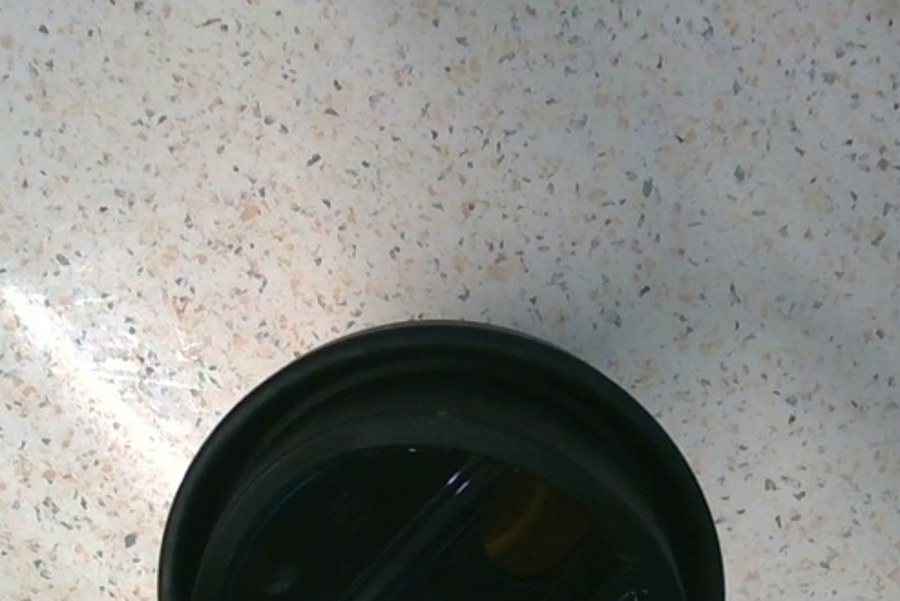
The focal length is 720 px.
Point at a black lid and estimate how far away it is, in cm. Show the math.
Position in the image: (439, 592)
Opposite edges: (161, 573), (720, 573)
Apparent span = 720 - 161 = 559 px
True span ≈ 8.4 cm
Depth = focal length × true span / apparent span = 720 × 8.4 / 559 = 10.8 cm
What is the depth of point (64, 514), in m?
0.227
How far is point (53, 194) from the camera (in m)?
0.212
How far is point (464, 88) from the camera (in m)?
0.204
